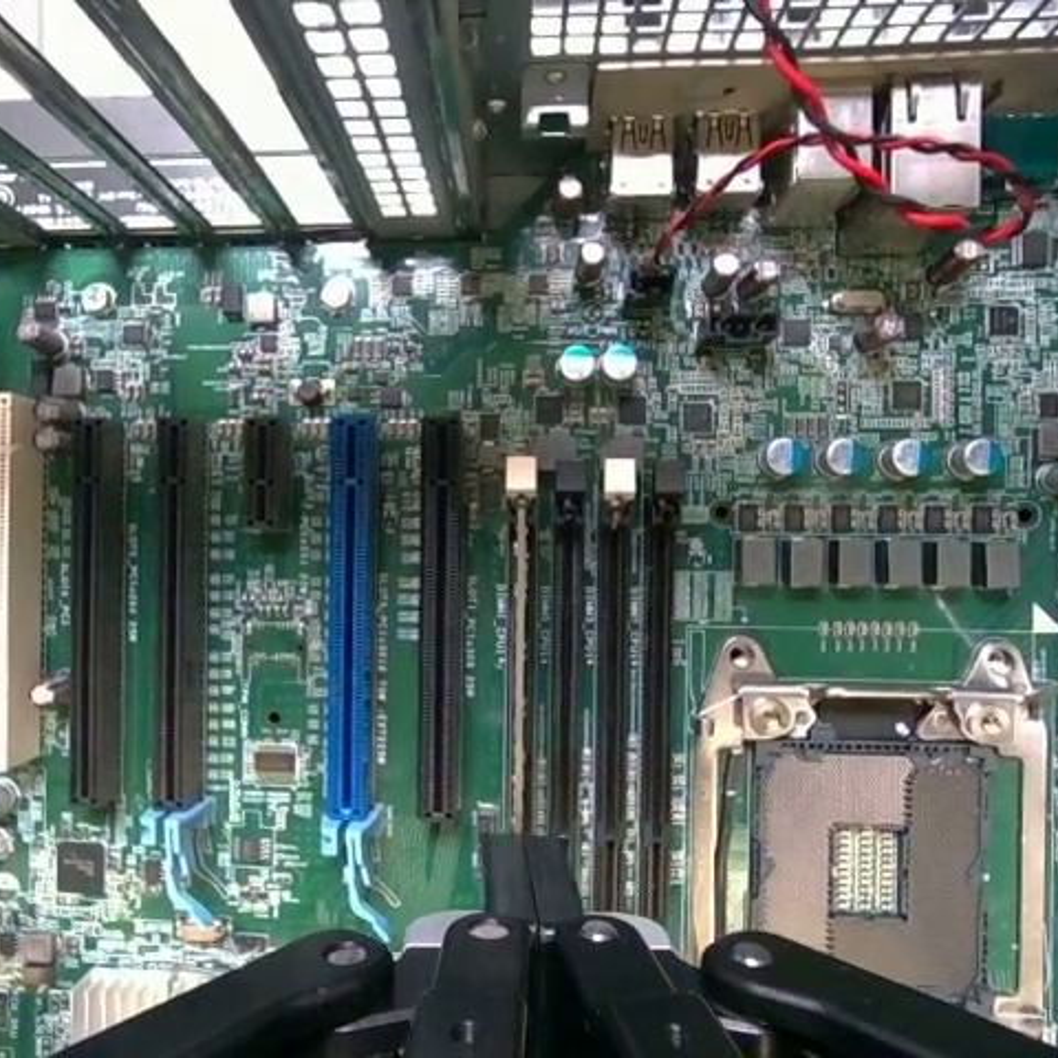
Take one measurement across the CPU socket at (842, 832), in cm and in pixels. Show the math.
True span ≈ 7.7 cm
Edges: (690, 829), (1045, 838)
Span in pixels = sqrt((1045 - 690)^2 + (838 - 829)^2) = 355 px
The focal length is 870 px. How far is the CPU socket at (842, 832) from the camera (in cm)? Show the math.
Depth = focal length * true span / span in pixels = 870 * 7.7 / 355 = 18.9 cm
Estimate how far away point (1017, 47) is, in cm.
15.6
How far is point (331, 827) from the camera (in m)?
0.190
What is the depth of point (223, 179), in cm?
17.3
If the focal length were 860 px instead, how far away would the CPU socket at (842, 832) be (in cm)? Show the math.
Depth = focal length * true span / span in pixels = 860 * 7.7 / 355 = 18.7 cm
